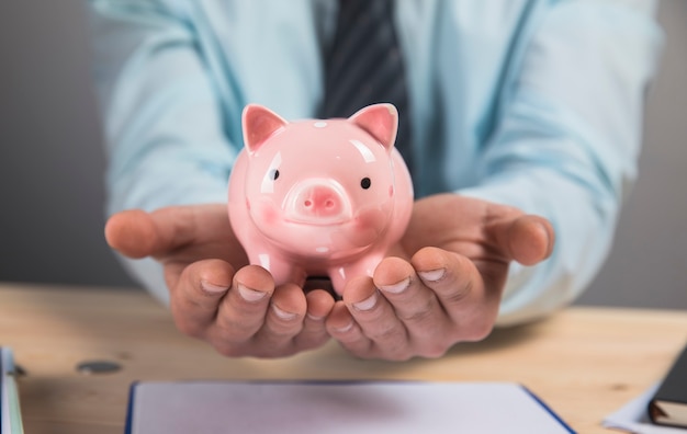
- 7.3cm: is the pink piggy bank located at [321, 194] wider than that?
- yes
